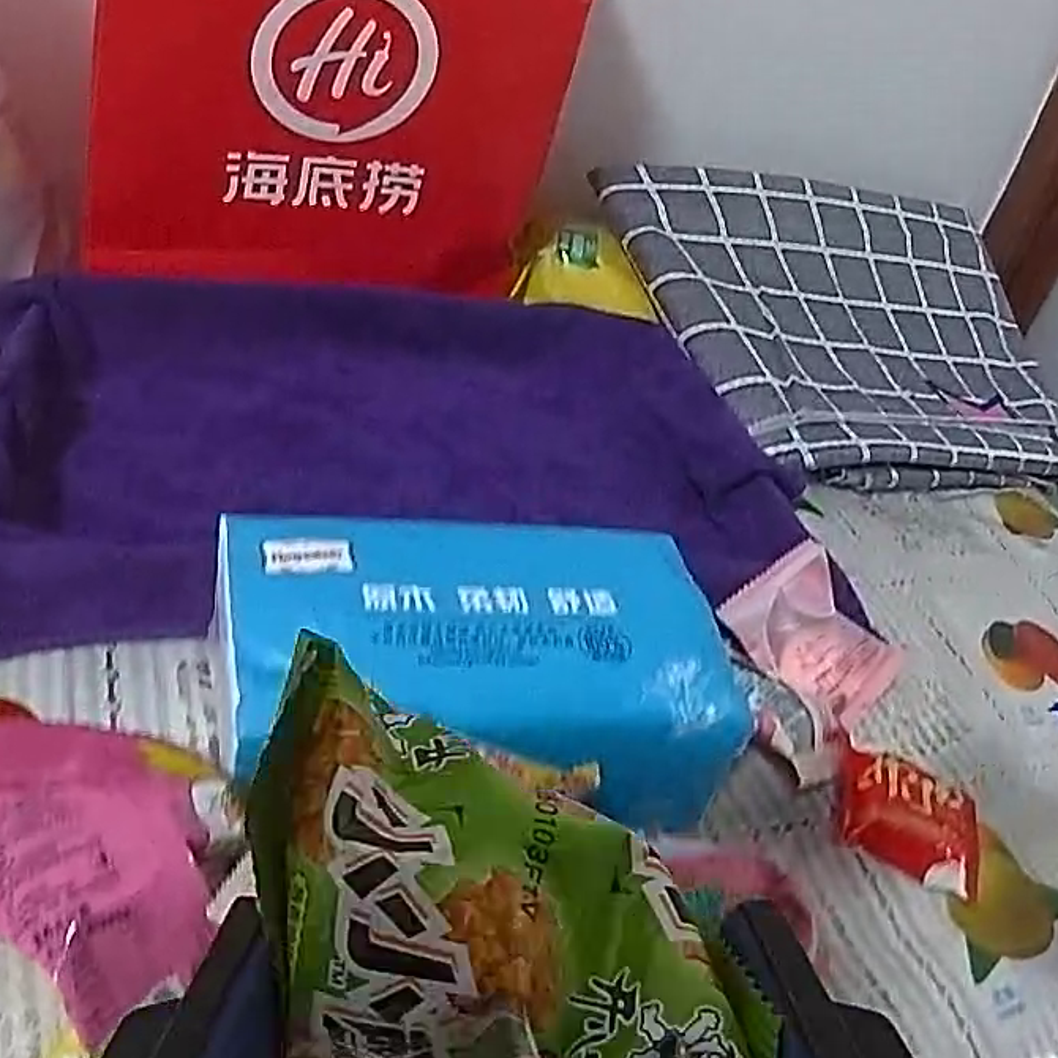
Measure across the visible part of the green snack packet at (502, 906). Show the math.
Physical size ≈ 4.6 cm
Edges: (260, 909), (685, 904)
Size in the image = √((685 − 260)² + (909 − 904)²) = 425 px
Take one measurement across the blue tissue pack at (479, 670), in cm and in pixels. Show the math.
Physical size ≈ 15.4 cm
Edges: (218, 654), (739, 686)
Size in the image = √((739 − 218)² + (686 − 654)²) = 522 px
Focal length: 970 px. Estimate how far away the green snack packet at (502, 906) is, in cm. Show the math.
Depth = focal length × physical size / size in the image = 970 × 4.6 / 425 = 10.5 cm
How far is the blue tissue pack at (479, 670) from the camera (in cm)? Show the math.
Depth = focal length × physical size / size in the image = 970 × 15.4 / 522 = 28.6 cm
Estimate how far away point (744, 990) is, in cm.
9.6
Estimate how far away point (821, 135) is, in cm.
58.5
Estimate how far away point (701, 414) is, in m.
0.461
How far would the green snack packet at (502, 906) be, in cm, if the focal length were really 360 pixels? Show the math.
Depth = focal length × physical size / size in the image = 360 × 4.6 / 425 = 3.9 cm
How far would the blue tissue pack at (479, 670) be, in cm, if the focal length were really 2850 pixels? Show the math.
Depth = focal length × physical size / size in the image = 2850 × 15.4 / 522 = 84.1 cm
